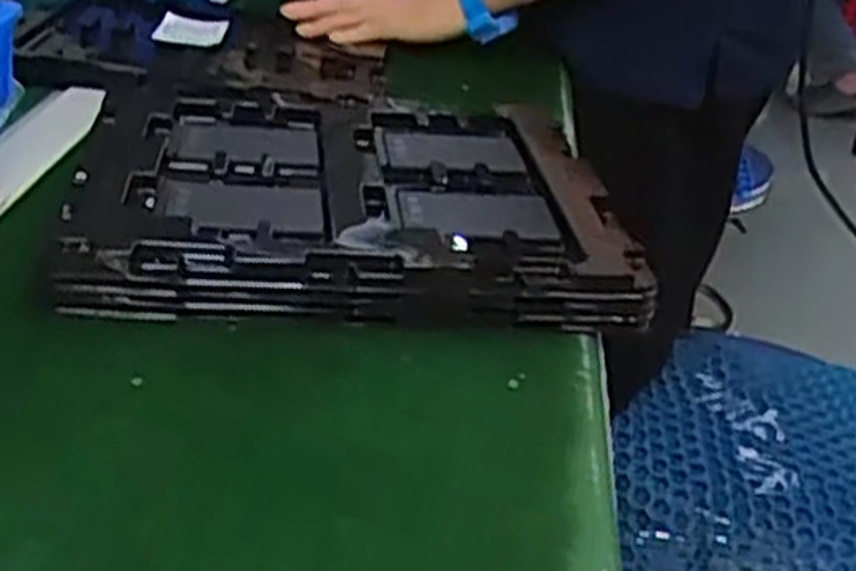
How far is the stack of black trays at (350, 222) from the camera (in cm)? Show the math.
Opposite edges: (49, 261), (654, 276)
True span ≈ 32.4 cm
Span in pixels = √((654 − 49)² + (276 − 261)²) = 605 px
Focal length ≈ 1080 px
Depth = focal length × true span ÷ span in pixels = 1080 × 32.4 ÷ 605 = 57.8 cm
